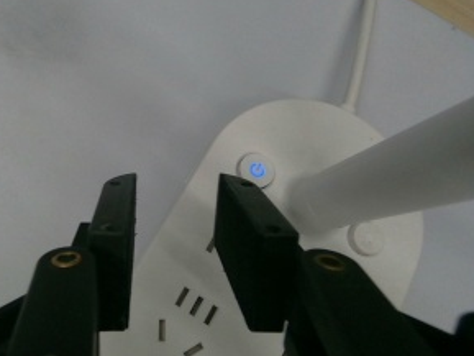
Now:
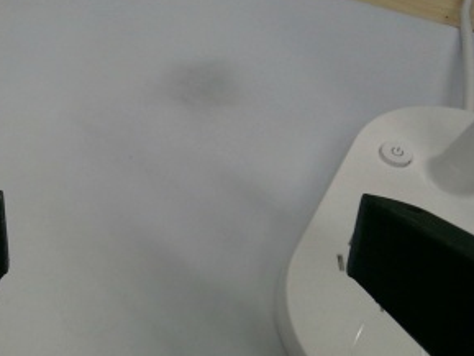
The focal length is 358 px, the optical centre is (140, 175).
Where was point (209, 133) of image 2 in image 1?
[37, 105]
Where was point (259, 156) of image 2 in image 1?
[100, 146]
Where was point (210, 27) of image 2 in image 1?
out of view
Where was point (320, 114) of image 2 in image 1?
[187, 86]
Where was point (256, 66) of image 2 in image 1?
[116, 1]
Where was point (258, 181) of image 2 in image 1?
[93, 183]
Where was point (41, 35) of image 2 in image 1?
out of view
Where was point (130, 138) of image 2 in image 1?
out of view
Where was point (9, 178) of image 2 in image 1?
out of view
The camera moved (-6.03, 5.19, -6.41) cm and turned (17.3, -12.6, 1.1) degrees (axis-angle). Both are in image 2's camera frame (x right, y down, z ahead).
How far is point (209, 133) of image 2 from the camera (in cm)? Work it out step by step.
Match in image 1: (37, 105)
Lens distortion: small
With the camera's turn undone = (37, 105) rotated by (-17.3, 12.6, -1.1) degrees = (119, 216)
Shift in x = 119 - 209 = -90 px
Pixels from centre = 119 - 140 = -21 px
Depth = (focal length · move right - pixels from centre · move ahead) / shift = (358 · (-6.03) - (-21) · (-6.41)) / (-90) = (-2158.74 - 134.61) / (-90) = -2293.35 / (-90) = 25.5 cm
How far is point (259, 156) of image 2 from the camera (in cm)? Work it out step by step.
Match in image 1: (100, 146)
Lens distortion: small
With the camera's turn undone = (100, 146) rotated by (-17.3, 12.6, -1.1) degrees = (180, 256)
Shift in y = 256 - 156 = 100 px
Pixels from centre = 256 - 175 = 81 px
Depth = (focal length · move down - pixels from centre · move ahead) / shift = (358 · 5.19 - 81 · (-6.41)) / 100 = (1858.02 - (-519.21)) / 100 = 2377.23 / 100 = 23.8 cm
